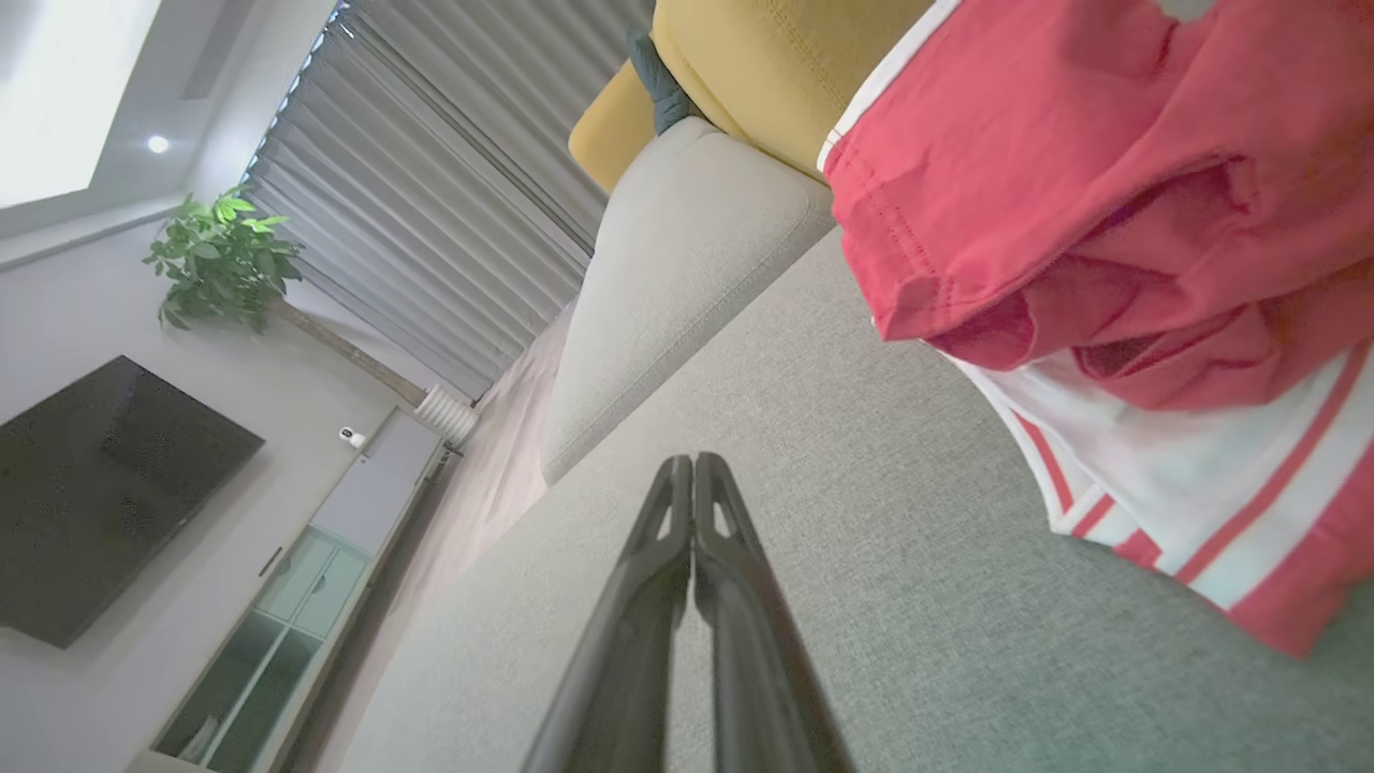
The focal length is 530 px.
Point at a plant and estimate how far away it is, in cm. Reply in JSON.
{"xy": [220, 259], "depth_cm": 285.0}
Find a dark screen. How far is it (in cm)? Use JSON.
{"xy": [96, 494], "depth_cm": 200.8}
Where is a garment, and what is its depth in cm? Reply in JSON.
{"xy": [1128, 247], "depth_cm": 12.6}
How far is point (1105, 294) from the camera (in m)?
0.14
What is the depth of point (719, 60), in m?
0.79
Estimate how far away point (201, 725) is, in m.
1.71
